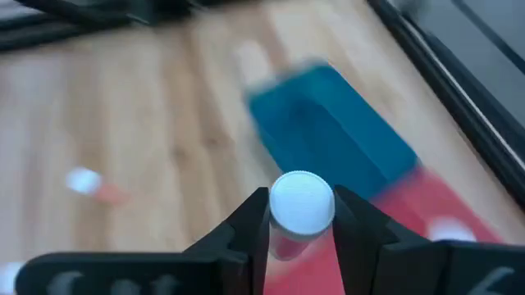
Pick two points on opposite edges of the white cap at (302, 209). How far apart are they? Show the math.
Real size ≈ 2.5 cm
Endpoints: (302, 171), (302, 235)
Size in pixels = 235 - 171 = 64 px
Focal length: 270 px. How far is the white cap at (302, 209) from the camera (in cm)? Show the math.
Depth = focal length × real size / size in pixels = 270 × 2.5 / 64 = 10.5 cm
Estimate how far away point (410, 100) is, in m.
0.423
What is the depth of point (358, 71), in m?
0.448
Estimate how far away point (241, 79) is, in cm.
43.5
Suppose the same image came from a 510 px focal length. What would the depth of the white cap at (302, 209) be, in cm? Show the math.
Depth = focal length × real size / size in pixels = 510 × 2.5 / 64 = 19.9 cm
